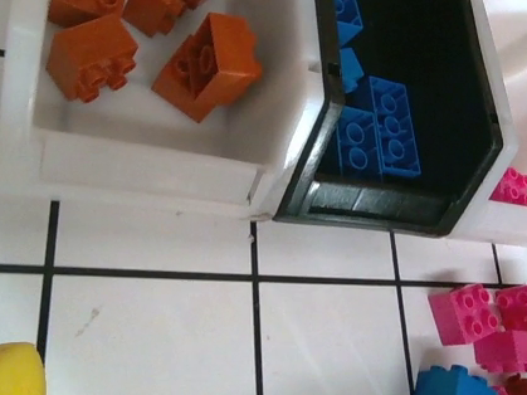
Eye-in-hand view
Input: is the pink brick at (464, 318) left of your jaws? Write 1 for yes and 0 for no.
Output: 0
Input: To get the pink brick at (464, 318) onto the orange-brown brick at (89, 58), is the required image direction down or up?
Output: up
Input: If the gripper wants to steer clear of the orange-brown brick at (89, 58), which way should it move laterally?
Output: right
